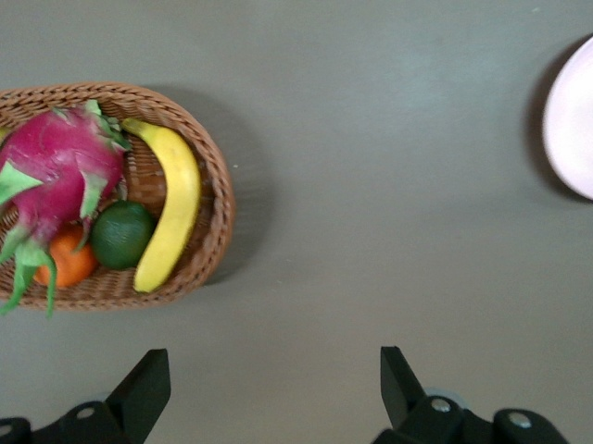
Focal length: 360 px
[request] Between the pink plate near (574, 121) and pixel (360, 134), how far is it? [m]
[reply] approx 0.236 meters
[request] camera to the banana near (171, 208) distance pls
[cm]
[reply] Its depth is about 38.4 centimeters.
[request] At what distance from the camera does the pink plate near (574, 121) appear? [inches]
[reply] Roughly 15.6 inches from the viewpoint.
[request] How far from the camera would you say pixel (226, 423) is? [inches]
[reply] I'd say 20.0 inches.
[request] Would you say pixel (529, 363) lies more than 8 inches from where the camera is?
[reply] Yes.
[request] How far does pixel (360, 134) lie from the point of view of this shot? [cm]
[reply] It's roughly 41.9 centimeters from the lens.
